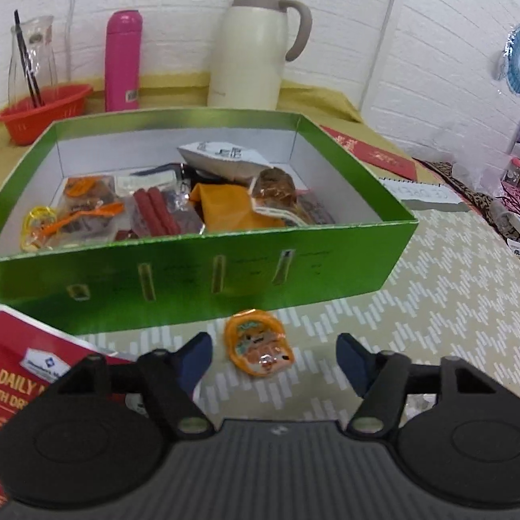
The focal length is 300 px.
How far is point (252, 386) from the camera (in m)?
0.154
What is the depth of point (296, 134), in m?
0.324
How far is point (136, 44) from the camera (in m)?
0.343
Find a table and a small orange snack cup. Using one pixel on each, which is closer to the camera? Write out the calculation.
Table: pixel (453, 288), depth ~ 25.0 cm
Small orange snack cup: pixel (259, 347), depth ~ 15.8 cm
Compare the depths: 15.8 < 25.0
Answer: small orange snack cup
